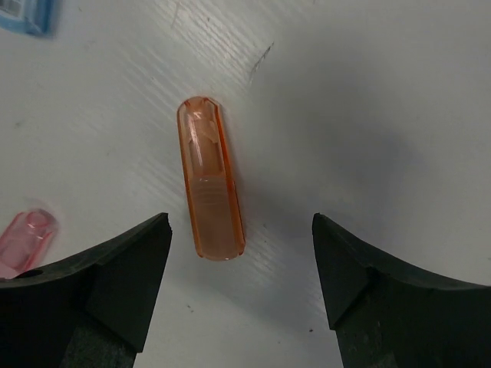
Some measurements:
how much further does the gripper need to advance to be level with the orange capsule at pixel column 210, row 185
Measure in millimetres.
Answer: 13 millimetres
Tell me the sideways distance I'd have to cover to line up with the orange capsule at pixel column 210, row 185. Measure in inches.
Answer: left by 0.6 inches
